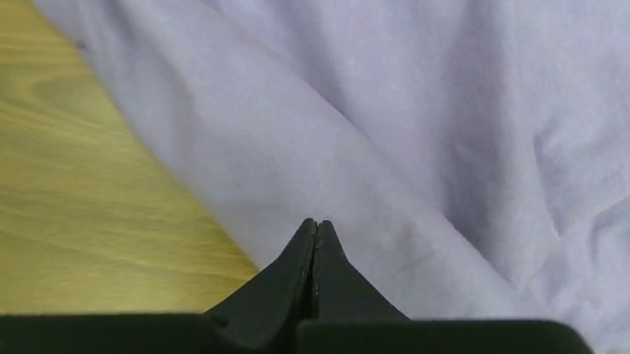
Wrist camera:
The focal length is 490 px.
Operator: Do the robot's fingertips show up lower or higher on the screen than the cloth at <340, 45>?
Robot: Lower.
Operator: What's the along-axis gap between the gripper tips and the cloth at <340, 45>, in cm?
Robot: 7.9 centimetres.
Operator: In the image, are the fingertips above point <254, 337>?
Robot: Yes.
